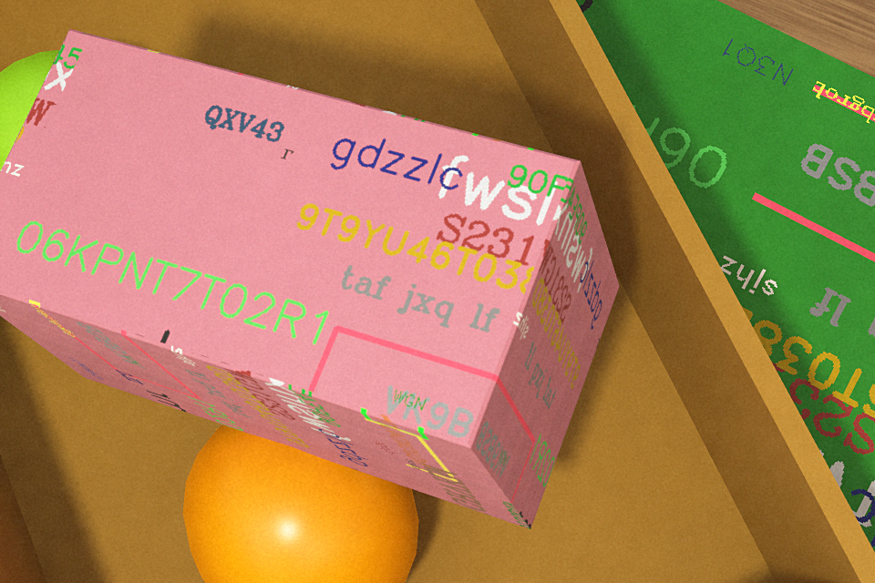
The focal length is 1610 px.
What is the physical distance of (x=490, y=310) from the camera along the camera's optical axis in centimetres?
32.5

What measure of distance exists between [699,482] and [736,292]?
6.1 centimetres

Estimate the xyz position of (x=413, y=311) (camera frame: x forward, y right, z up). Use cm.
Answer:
(32.9, -0.5, -0.4)

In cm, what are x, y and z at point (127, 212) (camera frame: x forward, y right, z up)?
(35.2, -6.8, 1.7)

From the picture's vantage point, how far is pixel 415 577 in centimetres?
45.3

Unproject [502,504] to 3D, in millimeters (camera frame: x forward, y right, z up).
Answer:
(364, 15, -48)

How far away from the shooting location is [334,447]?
37.8 cm

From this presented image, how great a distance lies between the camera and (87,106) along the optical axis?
364 millimetres

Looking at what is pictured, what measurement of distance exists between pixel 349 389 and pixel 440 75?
0.659 ft

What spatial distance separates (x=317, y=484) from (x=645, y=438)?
0.372 ft

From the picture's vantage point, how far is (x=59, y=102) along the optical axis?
0.366 meters

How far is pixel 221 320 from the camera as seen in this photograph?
0.338 metres

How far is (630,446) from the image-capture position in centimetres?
46.6

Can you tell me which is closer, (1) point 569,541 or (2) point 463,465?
(2) point 463,465

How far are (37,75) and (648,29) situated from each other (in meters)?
0.193

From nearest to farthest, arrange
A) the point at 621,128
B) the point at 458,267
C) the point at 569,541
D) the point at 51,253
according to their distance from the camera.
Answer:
the point at 458,267 → the point at 51,253 → the point at 621,128 → the point at 569,541

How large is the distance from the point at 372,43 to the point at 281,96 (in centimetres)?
16.0

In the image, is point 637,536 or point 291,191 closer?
point 291,191

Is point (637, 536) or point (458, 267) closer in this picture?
point (458, 267)

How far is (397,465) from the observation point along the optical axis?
1.206ft

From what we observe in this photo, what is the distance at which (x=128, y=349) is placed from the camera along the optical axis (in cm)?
35.7

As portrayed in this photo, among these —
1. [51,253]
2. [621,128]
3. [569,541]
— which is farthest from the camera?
[569,541]

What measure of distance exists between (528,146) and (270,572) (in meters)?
0.168
